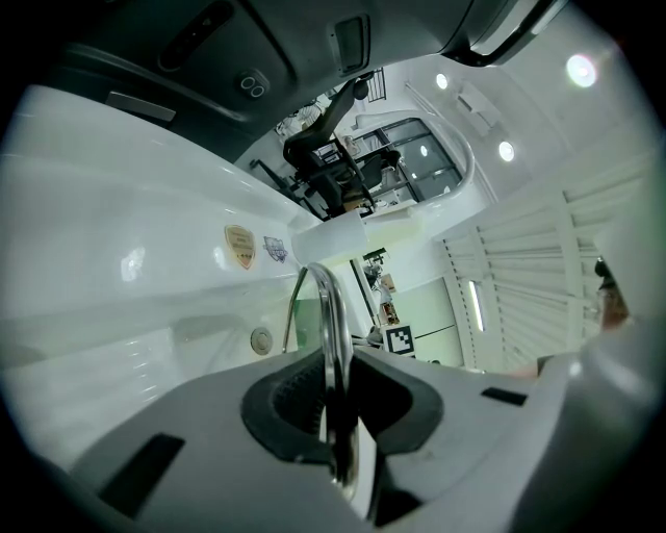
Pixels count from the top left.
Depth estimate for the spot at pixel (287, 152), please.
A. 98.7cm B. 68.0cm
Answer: A.
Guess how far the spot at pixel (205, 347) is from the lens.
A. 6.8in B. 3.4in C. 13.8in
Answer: A.
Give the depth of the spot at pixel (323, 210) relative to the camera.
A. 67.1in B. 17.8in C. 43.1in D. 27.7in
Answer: A.
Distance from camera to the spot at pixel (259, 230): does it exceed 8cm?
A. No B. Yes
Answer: B.
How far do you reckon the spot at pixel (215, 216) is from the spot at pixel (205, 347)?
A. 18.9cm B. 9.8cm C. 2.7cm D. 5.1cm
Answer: A.
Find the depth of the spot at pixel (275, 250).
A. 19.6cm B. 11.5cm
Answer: A.
